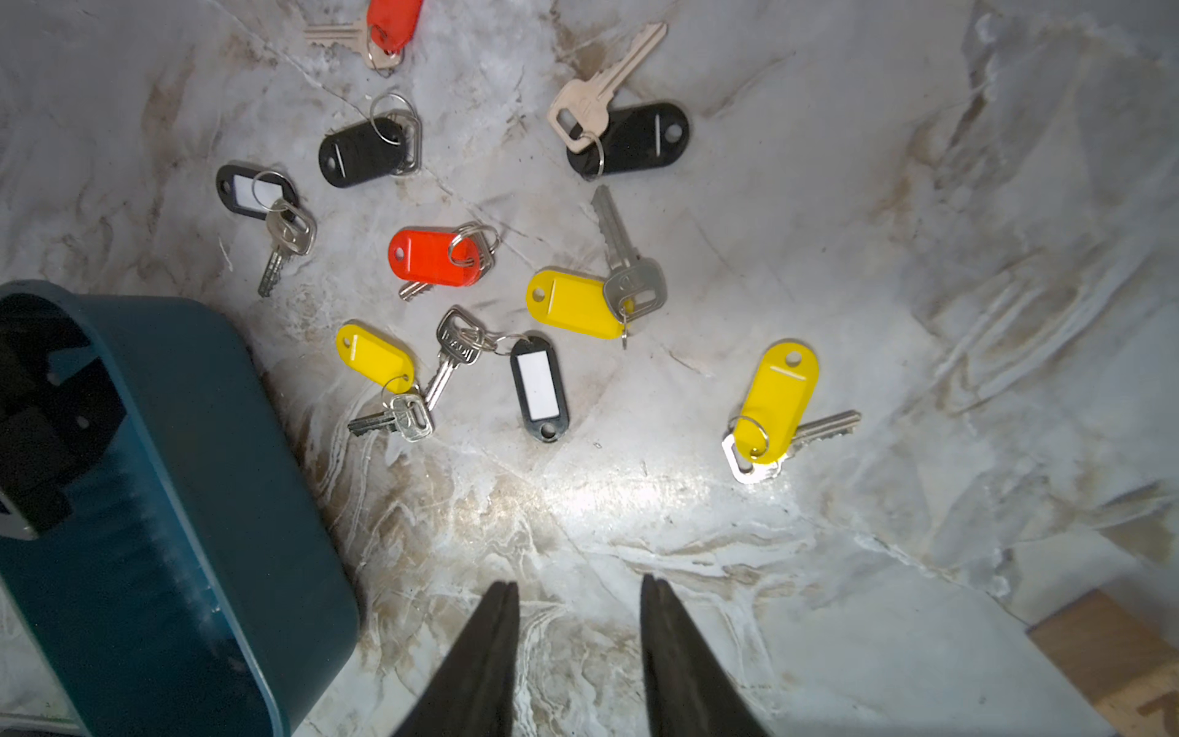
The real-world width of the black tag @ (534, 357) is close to 0.022 metres.
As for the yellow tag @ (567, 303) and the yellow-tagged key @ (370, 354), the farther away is the yellow-tagged key.
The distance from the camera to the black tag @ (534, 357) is 0.191 metres.
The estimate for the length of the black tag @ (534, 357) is 0.048 metres.
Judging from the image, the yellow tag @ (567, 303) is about 0.039 metres long.
